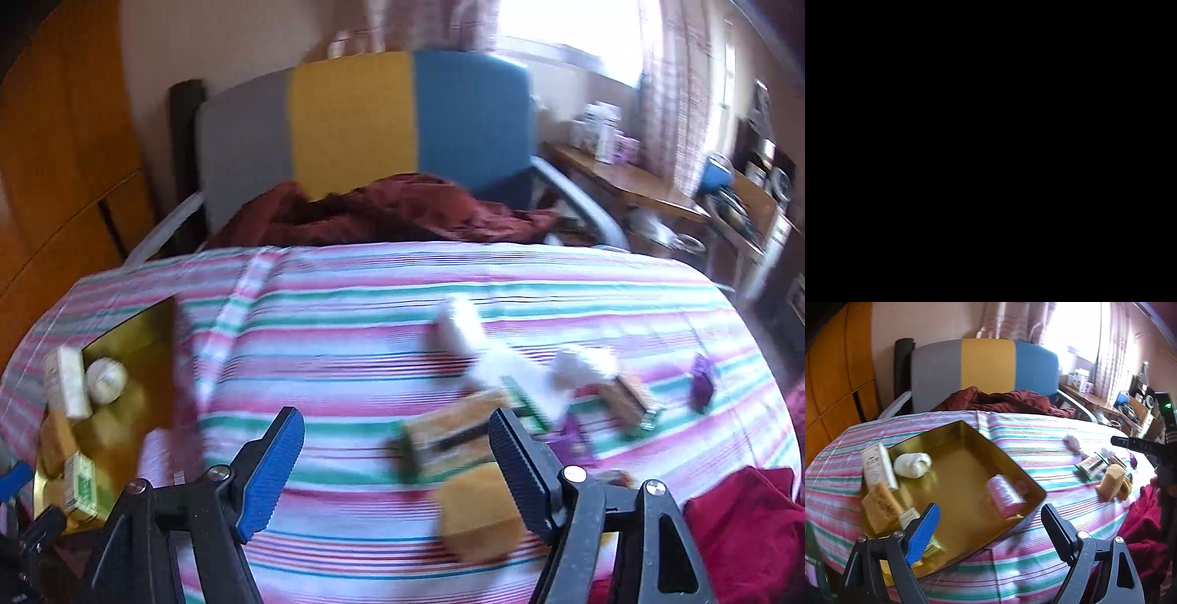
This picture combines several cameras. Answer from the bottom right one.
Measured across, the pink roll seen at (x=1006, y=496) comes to 39 mm.
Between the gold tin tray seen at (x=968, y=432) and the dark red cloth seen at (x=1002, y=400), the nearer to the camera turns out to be the gold tin tray.
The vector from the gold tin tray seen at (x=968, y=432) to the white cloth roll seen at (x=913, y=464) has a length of 156 mm.
